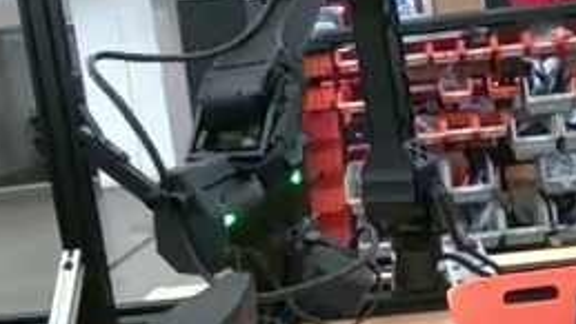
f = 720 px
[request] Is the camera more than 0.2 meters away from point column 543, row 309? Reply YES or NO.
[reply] YES
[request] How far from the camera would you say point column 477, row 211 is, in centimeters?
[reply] 226.7
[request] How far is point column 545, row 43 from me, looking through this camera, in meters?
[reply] 2.156
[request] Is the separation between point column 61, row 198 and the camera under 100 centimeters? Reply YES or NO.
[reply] YES
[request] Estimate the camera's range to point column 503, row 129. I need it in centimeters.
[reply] 222.5
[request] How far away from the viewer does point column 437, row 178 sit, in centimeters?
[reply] 74.9
